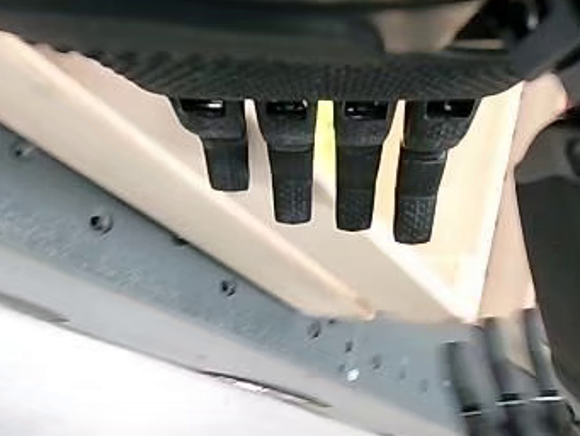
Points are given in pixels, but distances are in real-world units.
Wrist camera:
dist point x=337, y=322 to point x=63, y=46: 0.356 metres
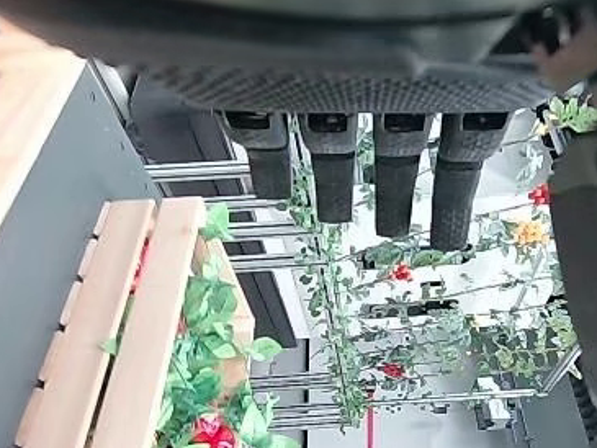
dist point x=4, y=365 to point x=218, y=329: 0.328 metres
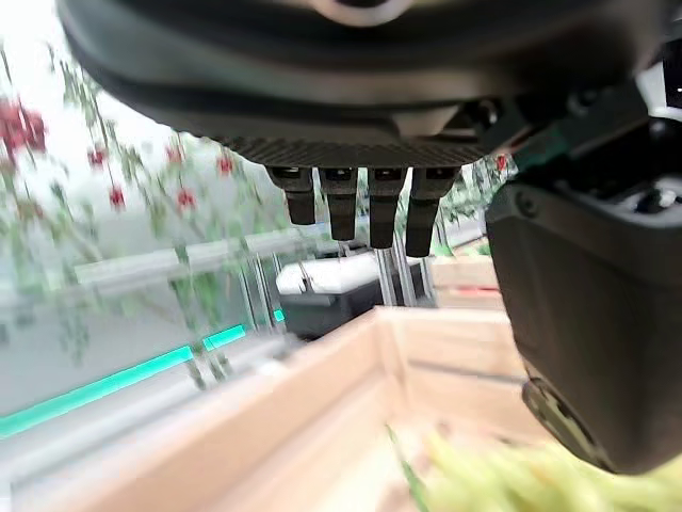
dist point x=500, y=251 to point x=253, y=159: 0.062 metres
